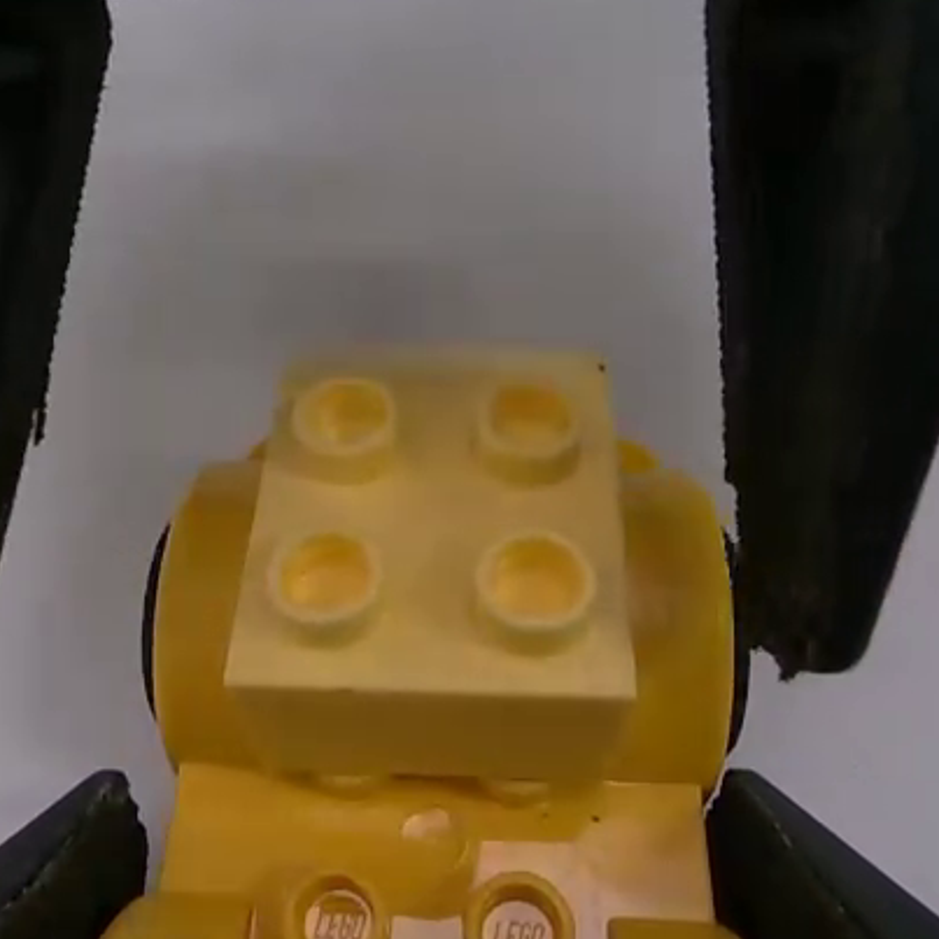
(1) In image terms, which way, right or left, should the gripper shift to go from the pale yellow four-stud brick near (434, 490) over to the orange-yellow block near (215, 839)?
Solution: left
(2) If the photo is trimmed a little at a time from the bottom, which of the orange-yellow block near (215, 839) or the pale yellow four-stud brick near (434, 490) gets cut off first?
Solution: the orange-yellow block
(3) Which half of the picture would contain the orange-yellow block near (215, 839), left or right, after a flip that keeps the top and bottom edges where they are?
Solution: right
